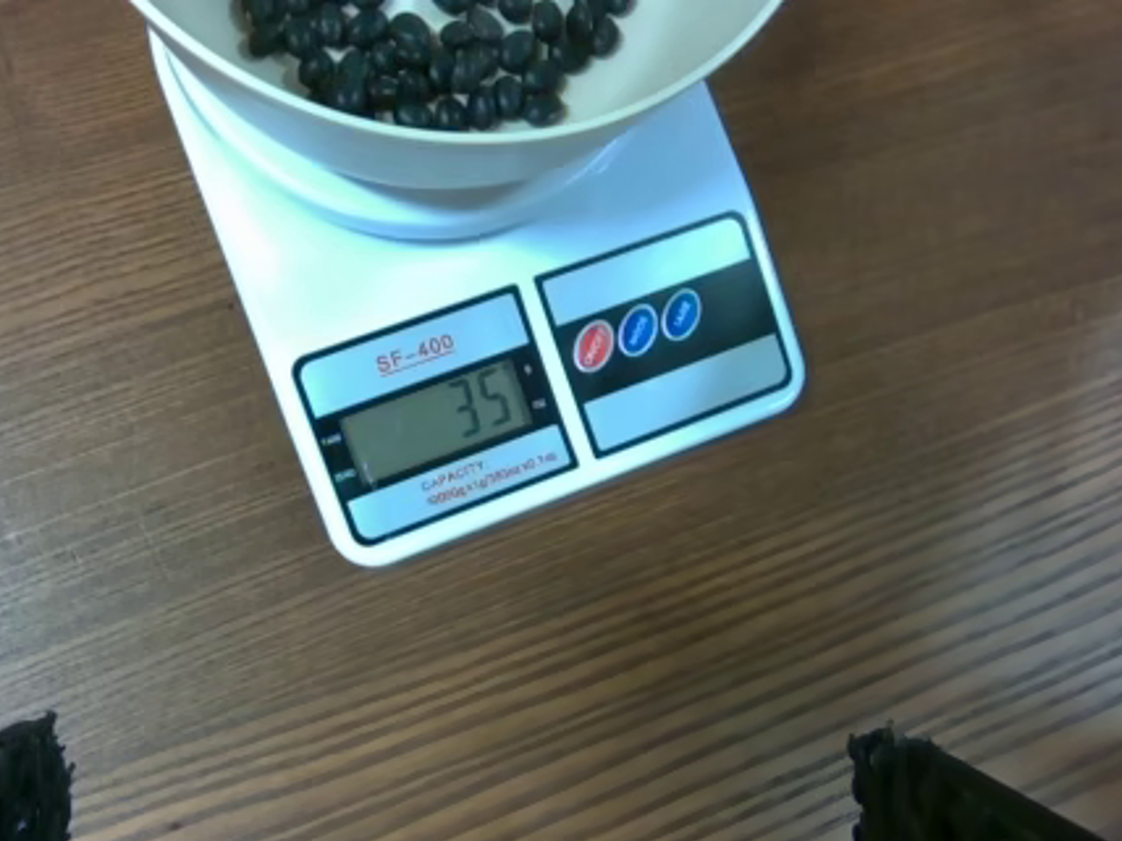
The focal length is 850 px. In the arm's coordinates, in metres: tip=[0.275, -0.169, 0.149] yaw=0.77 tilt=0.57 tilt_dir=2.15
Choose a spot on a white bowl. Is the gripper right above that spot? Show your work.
White bowl: pixel (407, 161)
Spot straight below the gripper: (412, 639)
Error right in the image ≈ -0.007 m
Error up in the image ≈ 0.105 m
Image right, in the arm's axes = (cos(yaw), sin(yaw)) = (cos(0.77), sin(0.77)) = (0.718, 0.696)
Image up, in the arm's axes = (-sin(yaw), cos(yaw)) = (-0.696, 0.718)
Move = error right · image right + error up · image up = -0.007 · (0.718, 0.696) + 0.105 · (-0.696, 0.718) = (-0.078, 0.071) m
Target = tip + move = (0.275, -0.169) + (-0.078, 0.071) = (0.197, -0.098) m
Length of the move = √((-0.078)² + 0.071²) = 0.105 m
Lined up (within 0.02 m)? 0.105 ≥ 0.02, so no
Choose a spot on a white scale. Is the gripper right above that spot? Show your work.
White scale: pixel (522, 336)
Spot straight below the gripper: (412, 639)
Error right in the image ≈ 0.028 m
Error up in the image ≈ 0.087 m
Image right, in the arm's axes = (cos(yaw), sin(yaw)) = (cos(0.77), sin(0.77)) = (0.718, 0.696)
Image up, in the arm's axes = (-sin(yaw), cos(yaw)) = (-0.696, 0.718)
Move = error right · image right + error up · image up = 0.028 · (0.718, 0.696) + 0.087 · (-0.696, 0.718) = (-0.040, 0.082) m
Target = tip + move = (0.275, -0.169) + (-0.040, 0.082) = (0.235, -0.087) m
Length of the move = √((-0.040)² + 0.082²) = 0.091 m
Lined up (within 0.02 m)? 0.091 ≥ 0.02, so no
